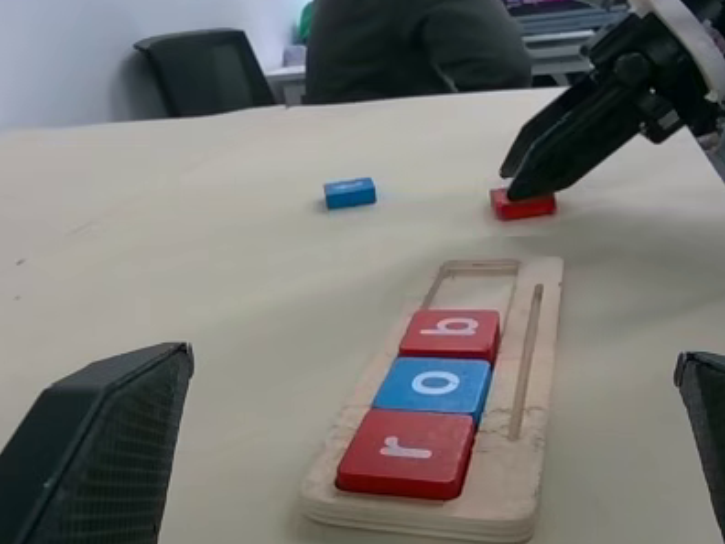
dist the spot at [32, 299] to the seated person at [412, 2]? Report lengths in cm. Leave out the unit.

72.4

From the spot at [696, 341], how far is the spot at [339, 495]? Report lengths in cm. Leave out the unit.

14.7

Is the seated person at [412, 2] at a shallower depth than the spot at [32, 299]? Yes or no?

no

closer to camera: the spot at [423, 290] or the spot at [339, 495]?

spot at [339, 495]

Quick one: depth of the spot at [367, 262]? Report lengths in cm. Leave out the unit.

36.3

